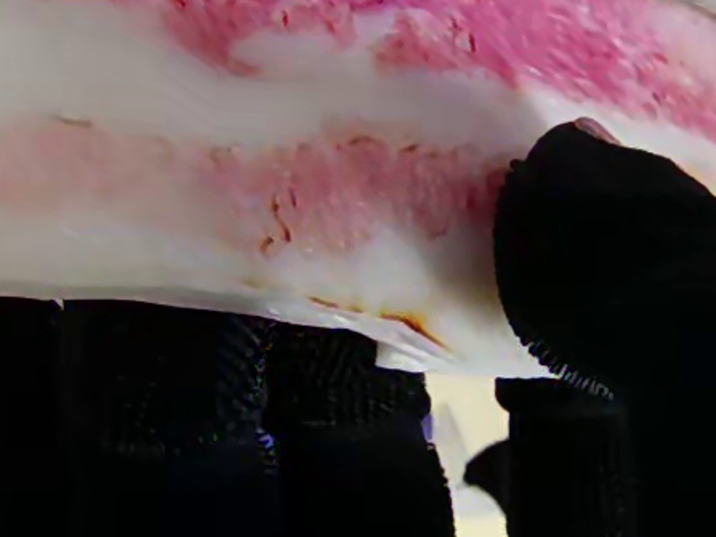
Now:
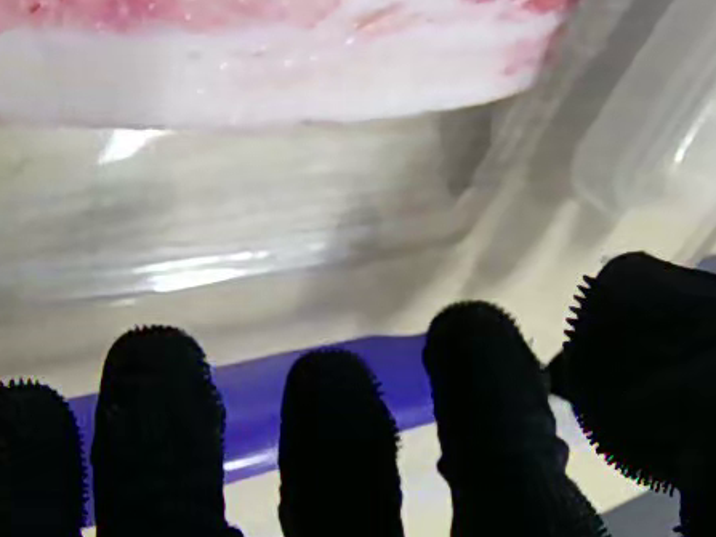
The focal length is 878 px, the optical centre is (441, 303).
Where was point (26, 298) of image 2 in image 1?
out of view
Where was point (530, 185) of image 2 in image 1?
hidden
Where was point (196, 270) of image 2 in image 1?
hidden
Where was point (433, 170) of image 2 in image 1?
hidden
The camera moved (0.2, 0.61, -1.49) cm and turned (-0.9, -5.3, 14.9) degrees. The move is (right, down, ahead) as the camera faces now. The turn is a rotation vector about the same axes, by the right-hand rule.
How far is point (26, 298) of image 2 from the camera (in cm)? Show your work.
Same point in image 1: out of view, so can't triangulate
Depth by eye: about 17.6 cm
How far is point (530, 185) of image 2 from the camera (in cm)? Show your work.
Same point in image 1: hidden, so can't triangulate
Depth by eye: about 25.2 cm
